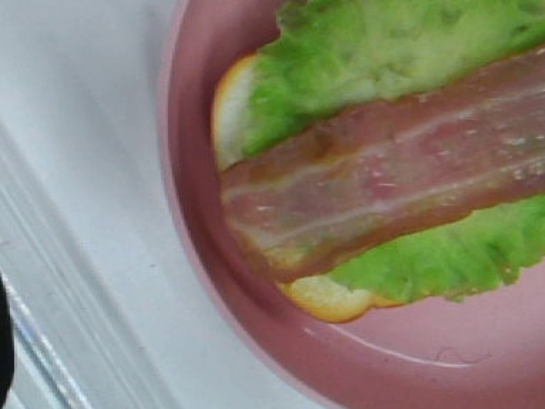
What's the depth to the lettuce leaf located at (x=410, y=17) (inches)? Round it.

Close to 9 inches.

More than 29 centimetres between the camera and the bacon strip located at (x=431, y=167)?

no

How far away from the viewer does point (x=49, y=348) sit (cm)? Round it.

Looks like 26 centimetres.

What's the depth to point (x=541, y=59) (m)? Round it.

That's 0.21 metres.

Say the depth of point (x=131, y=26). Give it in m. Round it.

It's about 0.24 metres away.

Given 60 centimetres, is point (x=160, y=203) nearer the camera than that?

yes

